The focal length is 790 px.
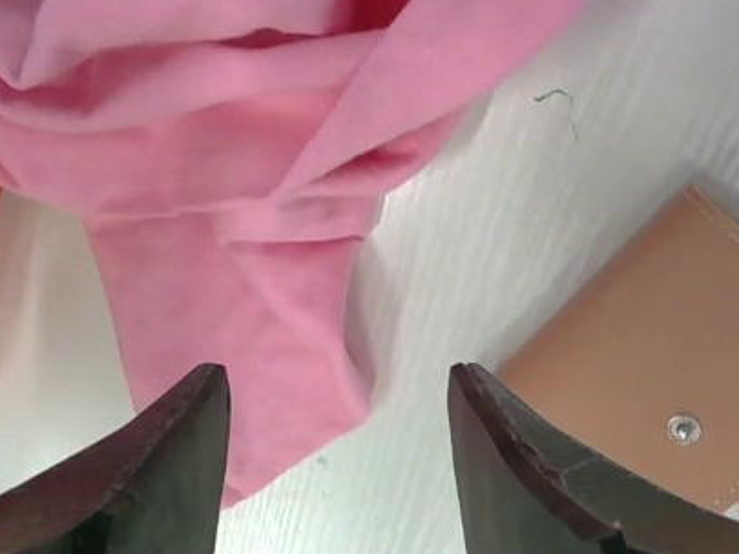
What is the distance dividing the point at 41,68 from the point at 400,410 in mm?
164

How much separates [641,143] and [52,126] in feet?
0.565

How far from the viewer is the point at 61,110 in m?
0.226

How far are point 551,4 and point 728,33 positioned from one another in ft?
0.224

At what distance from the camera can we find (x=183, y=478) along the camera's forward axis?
0.341 feet

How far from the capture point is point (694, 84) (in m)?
0.224

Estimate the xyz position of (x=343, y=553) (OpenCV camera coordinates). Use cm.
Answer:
(-1.1, 11.1, 31.5)

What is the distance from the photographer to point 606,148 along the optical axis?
0.774ft

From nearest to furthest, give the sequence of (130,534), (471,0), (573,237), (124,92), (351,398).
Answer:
(130,534), (471,0), (124,92), (573,237), (351,398)

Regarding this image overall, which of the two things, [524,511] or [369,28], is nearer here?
[524,511]

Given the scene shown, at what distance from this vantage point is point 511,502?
0.094 m

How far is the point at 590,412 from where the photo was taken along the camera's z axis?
23.4 cm

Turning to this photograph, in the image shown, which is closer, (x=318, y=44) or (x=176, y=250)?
(x=318, y=44)

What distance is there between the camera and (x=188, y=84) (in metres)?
0.208

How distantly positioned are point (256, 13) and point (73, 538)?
14.7cm

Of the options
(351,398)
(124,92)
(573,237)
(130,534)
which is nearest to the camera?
(130,534)

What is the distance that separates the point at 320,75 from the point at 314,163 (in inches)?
0.87

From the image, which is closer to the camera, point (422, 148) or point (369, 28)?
point (369, 28)

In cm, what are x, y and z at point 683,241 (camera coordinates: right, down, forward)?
(8.4, -0.9, 21.5)

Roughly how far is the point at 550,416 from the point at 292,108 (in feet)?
0.389

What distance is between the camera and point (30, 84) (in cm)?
21.2

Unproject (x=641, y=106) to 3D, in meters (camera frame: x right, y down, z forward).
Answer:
(0.078, -0.049, 0.230)

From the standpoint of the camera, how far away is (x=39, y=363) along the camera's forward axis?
333 millimetres
